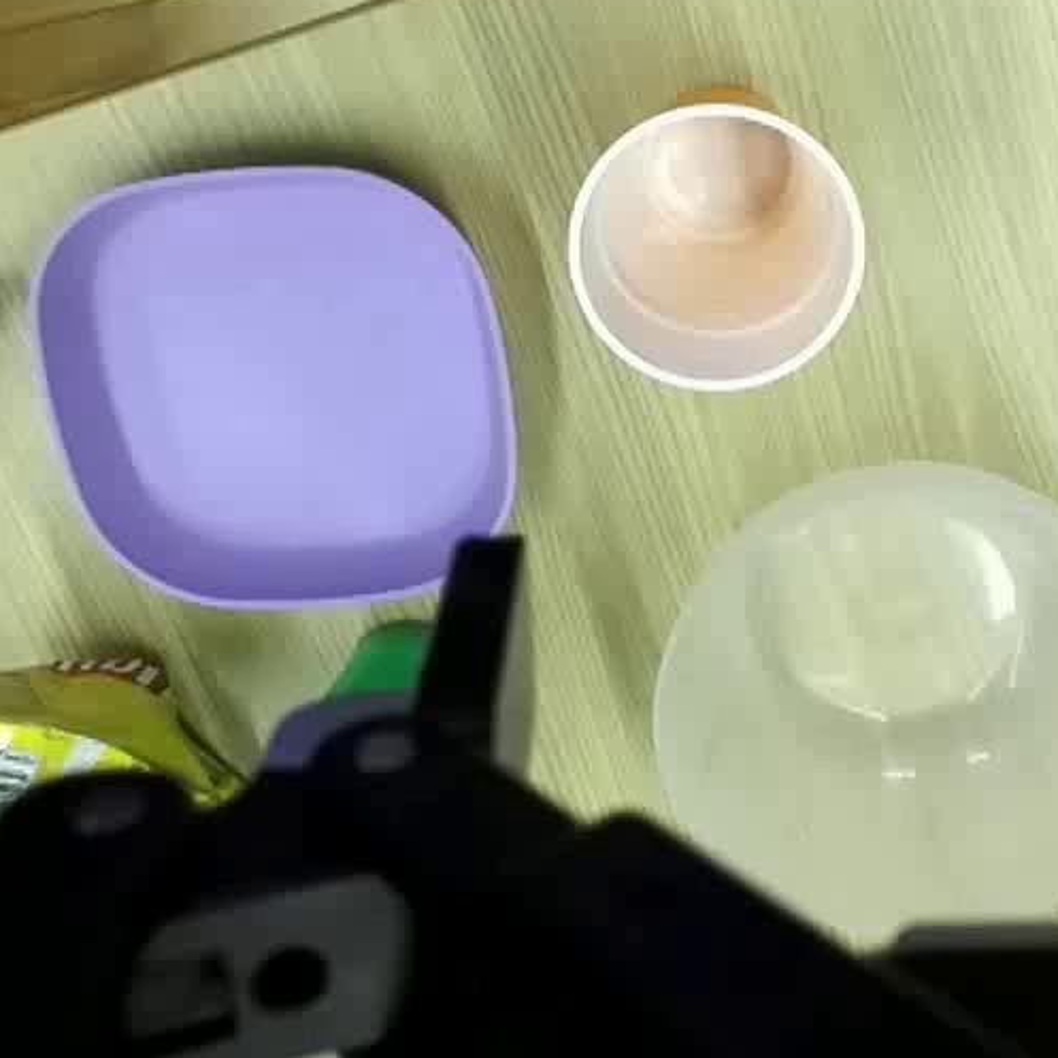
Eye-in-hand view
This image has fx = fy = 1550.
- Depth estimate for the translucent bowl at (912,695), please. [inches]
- About 26.9 inches from the camera.
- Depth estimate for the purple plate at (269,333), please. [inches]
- About 24.6 inches from the camera.
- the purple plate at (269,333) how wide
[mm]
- 181 millimetres or so.
